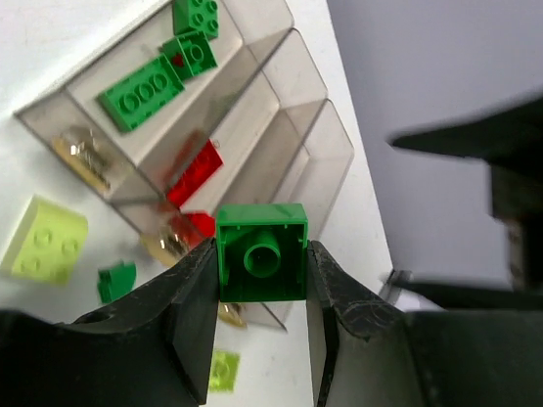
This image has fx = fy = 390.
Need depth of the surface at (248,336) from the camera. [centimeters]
roughly 38 centimeters
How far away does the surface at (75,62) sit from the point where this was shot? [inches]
roughly 10 inches
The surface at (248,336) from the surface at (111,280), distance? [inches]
roughly 7 inches
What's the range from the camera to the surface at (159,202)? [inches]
roughly 9 inches
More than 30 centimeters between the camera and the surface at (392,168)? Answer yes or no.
yes
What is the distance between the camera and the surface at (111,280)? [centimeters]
roughly 26 centimeters
